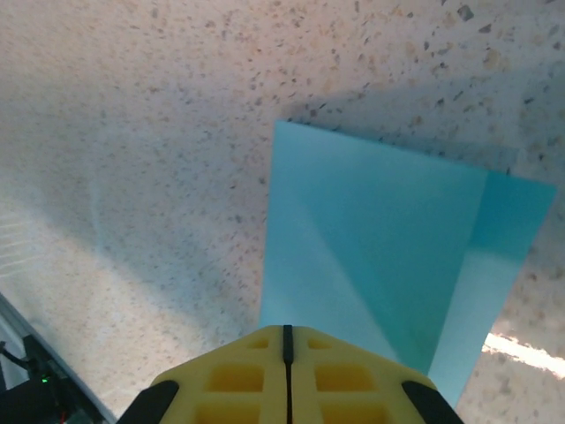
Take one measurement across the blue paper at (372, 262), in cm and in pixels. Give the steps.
Real size ≈ 9.8 cm
Opposite edges: (267, 236), (506, 296)
Apparent size = √((506 - 267)² + (296 - 236)²) = 246 px
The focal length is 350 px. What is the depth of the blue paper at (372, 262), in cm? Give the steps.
Depth = focal length × real size / apparent size = 350 × 9.8 / 246 = 13.9 cm
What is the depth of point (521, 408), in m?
0.114
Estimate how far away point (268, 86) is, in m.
0.148
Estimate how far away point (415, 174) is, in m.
0.117
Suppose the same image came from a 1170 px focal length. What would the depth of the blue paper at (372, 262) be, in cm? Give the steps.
Depth = focal length × real size / apparent size = 1170 × 9.8 / 246 = 46.6 cm
